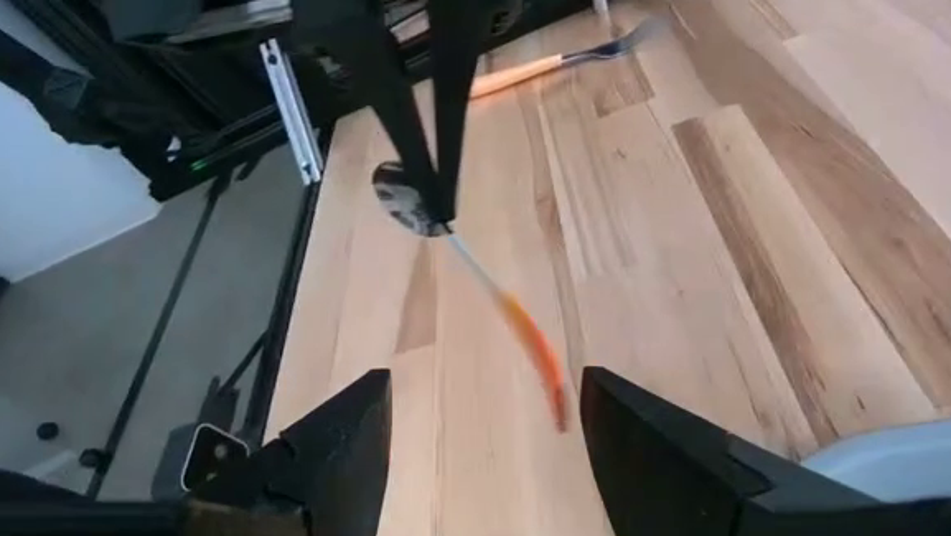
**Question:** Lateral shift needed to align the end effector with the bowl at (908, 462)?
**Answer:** 16.1 cm to the right to line up with the bowl at (908, 462).

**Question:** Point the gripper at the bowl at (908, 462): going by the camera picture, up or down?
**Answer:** Direction: down.

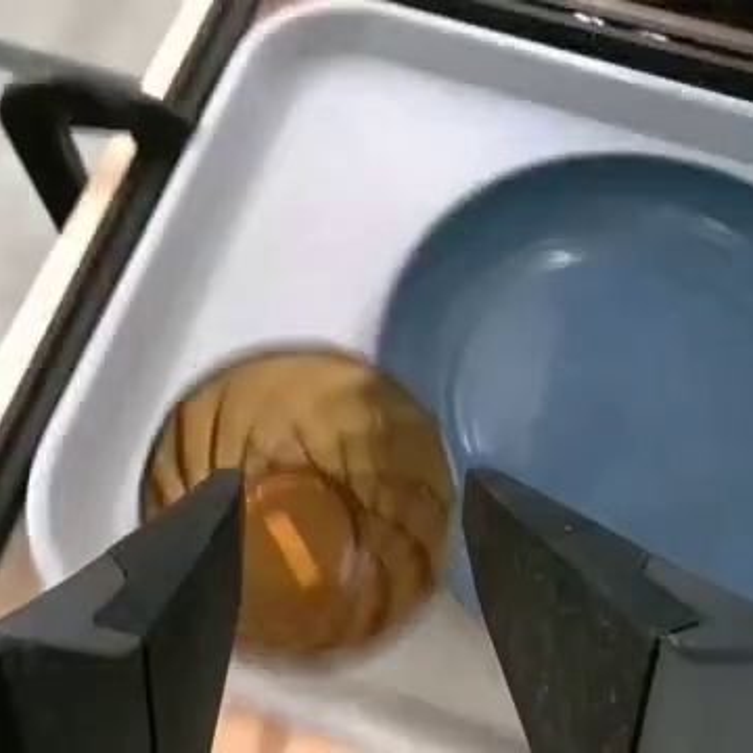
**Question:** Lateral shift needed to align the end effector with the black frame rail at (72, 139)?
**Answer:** 13.0 cm to the left to line up with the black frame rail at (72, 139).

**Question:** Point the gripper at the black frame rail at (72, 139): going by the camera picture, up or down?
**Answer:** Direction: up.

